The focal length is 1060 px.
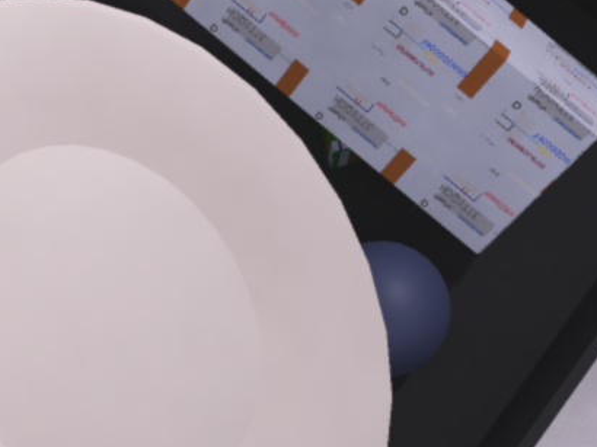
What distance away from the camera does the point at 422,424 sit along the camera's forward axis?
45.9cm

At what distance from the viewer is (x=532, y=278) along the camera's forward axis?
18.58 inches

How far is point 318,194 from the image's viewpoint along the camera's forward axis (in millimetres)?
316

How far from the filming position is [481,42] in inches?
15.20

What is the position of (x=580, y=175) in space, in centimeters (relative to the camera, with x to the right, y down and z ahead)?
(12.6, -2.1, 48.1)

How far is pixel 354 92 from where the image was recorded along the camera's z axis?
40.9 cm

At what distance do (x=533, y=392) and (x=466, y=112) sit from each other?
0.12 metres

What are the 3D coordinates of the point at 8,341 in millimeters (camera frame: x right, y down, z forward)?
(-111, 45, 398)

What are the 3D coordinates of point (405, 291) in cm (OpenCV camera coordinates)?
(4.2, 2.7, 41.4)

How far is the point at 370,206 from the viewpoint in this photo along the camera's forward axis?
47.7 centimetres

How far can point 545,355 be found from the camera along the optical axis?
1.508ft

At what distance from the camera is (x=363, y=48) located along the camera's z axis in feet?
1.31

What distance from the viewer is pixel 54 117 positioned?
36.1 cm
